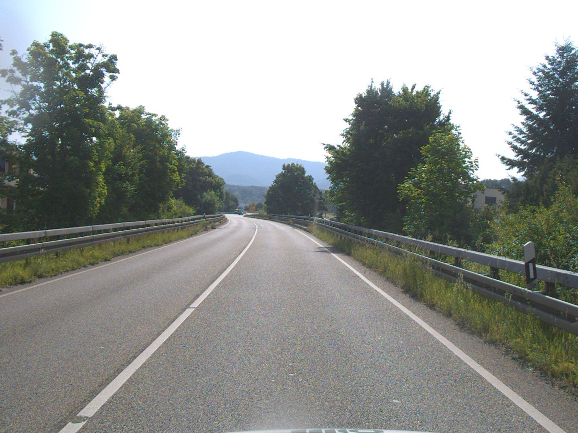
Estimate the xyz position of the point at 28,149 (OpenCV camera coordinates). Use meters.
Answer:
(-9.56, -2.33, 21.69)

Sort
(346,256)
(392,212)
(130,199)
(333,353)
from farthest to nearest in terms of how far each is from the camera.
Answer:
(130,199) > (392,212) > (346,256) > (333,353)

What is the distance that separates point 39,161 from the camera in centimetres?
2139

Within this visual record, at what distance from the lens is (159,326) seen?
7.78 metres

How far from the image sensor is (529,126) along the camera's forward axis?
40.8 metres

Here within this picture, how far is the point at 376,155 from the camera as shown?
30360 mm

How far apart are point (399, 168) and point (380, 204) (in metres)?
1.89

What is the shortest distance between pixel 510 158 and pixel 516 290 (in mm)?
39990

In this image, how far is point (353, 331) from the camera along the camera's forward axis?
7.68 metres

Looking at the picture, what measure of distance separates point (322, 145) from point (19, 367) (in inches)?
992

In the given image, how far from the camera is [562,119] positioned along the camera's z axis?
4228 centimetres

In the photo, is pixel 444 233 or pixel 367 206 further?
pixel 367 206

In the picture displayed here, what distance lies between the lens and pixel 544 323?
702 cm

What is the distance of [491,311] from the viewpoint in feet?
25.2

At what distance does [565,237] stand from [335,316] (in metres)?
4.62

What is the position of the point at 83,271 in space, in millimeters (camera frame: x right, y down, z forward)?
(-5288, 1350, 15187)

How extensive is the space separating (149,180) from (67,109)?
12800mm

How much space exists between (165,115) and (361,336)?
29.4 meters

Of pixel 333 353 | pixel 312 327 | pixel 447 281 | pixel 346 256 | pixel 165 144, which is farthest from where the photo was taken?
pixel 165 144

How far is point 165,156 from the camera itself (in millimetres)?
35587

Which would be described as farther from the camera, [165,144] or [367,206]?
[165,144]

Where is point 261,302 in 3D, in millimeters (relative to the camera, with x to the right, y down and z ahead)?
(-469, 1421, 10072)

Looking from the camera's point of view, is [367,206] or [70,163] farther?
[367,206]
